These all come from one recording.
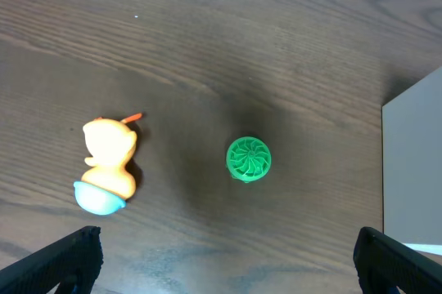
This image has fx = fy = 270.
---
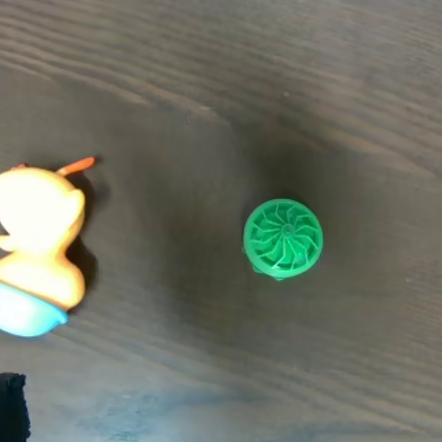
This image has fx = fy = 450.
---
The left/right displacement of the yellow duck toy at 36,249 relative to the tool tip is 11.6 centimeters to the left.
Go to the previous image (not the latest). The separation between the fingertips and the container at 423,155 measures 28.3 centimeters.
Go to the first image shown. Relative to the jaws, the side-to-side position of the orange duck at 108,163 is 12.1 centimeters to the left.
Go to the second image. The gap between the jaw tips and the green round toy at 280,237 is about 19.5 centimeters.
